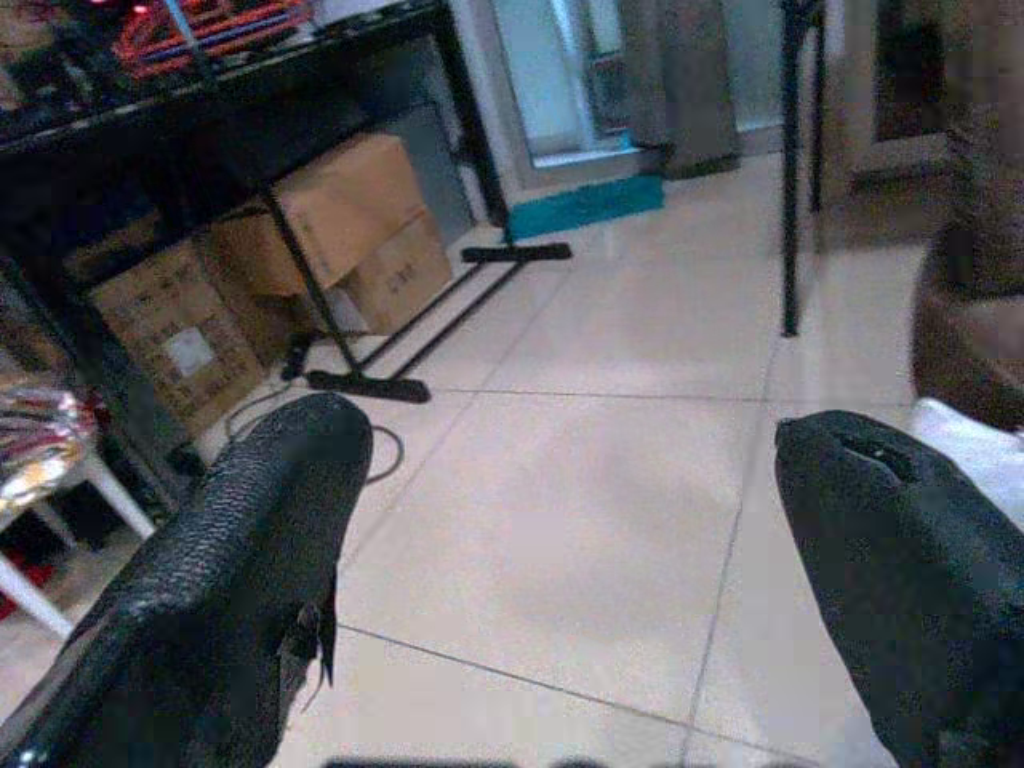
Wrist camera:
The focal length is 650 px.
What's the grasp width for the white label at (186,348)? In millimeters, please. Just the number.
80
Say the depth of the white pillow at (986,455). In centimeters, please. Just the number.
43.0
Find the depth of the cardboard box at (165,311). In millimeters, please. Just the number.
1361
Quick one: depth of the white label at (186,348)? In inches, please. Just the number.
55.1
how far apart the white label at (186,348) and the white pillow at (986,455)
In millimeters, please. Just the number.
1421
